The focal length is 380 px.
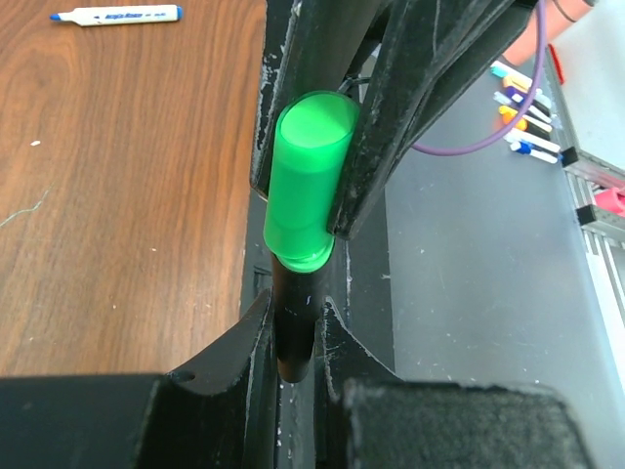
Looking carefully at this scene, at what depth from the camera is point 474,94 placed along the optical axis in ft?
1.92

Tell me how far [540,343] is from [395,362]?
9.14 inches

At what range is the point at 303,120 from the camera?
73mm

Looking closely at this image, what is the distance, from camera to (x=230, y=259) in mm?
313

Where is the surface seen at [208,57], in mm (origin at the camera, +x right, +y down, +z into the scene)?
(-109, -178, 373)

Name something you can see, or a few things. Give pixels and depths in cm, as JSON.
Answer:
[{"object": "black marker", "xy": [293, 342], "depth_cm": 12.2}, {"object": "green cap", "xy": [308, 181], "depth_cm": 7.4}]

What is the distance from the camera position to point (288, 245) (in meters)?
0.09

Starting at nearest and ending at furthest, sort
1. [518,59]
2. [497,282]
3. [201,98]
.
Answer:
[201,98] < [497,282] < [518,59]

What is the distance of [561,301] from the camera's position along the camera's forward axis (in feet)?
1.69

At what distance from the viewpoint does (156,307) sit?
0.27 metres

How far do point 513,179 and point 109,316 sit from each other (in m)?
0.54

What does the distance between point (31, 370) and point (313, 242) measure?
23.3cm

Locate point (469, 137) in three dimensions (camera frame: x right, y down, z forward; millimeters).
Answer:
(214, -143, 539)

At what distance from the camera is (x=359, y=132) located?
7.3cm

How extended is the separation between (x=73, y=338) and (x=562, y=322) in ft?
1.80

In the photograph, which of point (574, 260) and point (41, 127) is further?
point (574, 260)

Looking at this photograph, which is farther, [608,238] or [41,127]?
[608,238]

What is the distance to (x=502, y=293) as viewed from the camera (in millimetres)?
458
